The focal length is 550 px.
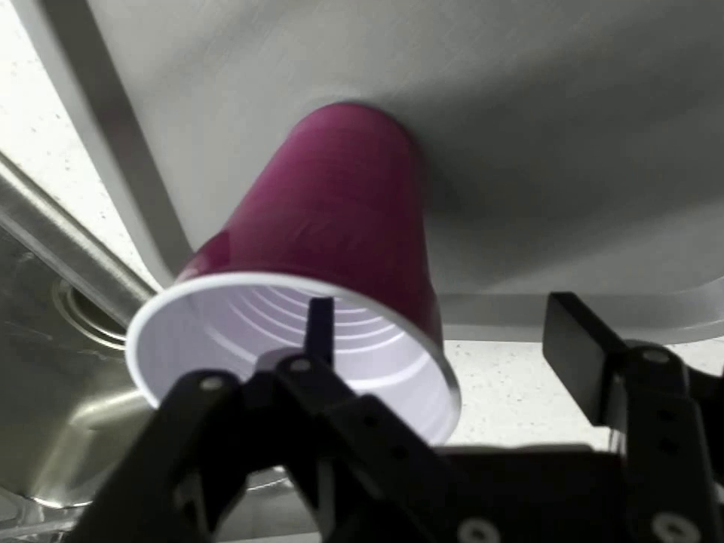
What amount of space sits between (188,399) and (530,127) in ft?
0.558

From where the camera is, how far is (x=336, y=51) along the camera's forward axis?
8.10 inches

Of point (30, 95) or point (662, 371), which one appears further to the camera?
point (30, 95)

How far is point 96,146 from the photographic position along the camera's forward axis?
230 mm

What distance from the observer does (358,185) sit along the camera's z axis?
166 millimetres

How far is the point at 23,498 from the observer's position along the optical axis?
59.5 cm

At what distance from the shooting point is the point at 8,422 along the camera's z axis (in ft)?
1.959

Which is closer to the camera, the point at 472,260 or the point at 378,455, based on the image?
the point at 378,455

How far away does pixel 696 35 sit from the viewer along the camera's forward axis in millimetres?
189

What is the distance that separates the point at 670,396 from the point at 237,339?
13.7 cm

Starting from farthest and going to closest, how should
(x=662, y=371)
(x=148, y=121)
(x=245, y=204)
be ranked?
1. (x=148, y=121)
2. (x=245, y=204)
3. (x=662, y=371)

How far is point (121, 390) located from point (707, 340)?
0.563 m

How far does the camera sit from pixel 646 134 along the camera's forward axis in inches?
8.43

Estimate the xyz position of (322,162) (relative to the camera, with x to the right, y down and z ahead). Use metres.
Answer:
(-0.013, -0.035, 0.175)

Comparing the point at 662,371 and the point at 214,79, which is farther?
the point at 214,79

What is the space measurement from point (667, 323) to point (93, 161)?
0.892 feet

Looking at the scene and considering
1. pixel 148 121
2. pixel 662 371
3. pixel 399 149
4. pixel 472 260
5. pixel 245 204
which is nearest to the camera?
pixel 662 371

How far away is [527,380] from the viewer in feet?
1.083

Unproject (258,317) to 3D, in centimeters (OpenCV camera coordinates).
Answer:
(-3.8, 1.7, 20.0)

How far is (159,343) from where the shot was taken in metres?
0.156

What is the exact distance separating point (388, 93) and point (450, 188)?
0.051 metres

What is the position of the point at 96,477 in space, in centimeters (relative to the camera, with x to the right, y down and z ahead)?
(-29.2, 22.5, 59.6)

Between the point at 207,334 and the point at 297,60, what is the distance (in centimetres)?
10.9
